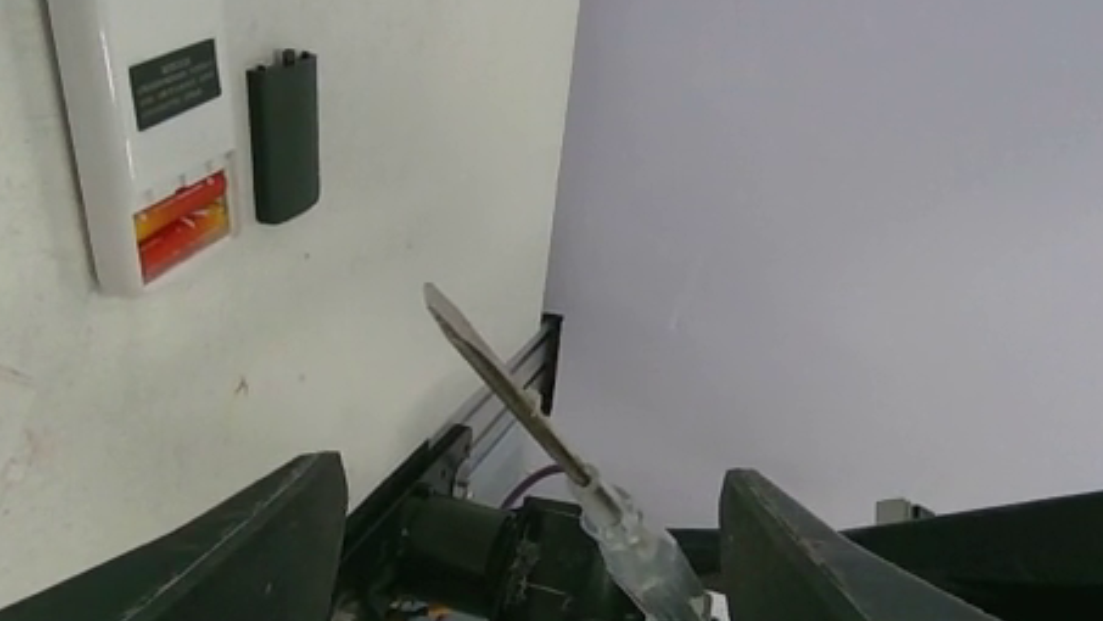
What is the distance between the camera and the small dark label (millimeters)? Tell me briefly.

Close to 257 millimeters.

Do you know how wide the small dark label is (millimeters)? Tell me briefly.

Probably around 16 millimeters.

